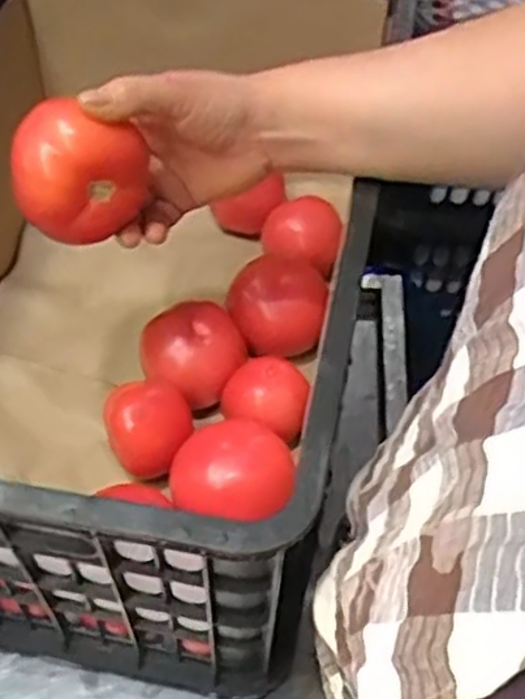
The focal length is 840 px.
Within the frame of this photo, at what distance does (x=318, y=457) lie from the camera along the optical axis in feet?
1.366

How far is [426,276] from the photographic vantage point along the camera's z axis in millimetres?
1271

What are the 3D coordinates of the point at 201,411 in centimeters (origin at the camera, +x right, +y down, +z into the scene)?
(-4.9, 5.1, 66.1)

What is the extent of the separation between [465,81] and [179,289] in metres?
0.339

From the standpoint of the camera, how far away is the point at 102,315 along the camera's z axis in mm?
750

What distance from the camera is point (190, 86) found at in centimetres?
50.3

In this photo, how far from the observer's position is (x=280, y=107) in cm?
52.2

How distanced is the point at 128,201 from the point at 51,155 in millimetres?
55

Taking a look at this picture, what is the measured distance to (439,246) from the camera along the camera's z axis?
126.8cm

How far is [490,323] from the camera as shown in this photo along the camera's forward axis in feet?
1.001

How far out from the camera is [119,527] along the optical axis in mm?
392

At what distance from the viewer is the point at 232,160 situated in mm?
542

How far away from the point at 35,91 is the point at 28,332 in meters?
0.210

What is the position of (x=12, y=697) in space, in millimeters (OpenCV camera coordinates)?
(-186, 259, 590)

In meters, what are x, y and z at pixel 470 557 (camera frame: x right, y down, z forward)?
(0.060, 0.061, 0.242)

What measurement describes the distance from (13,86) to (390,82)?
35.4 centimetres
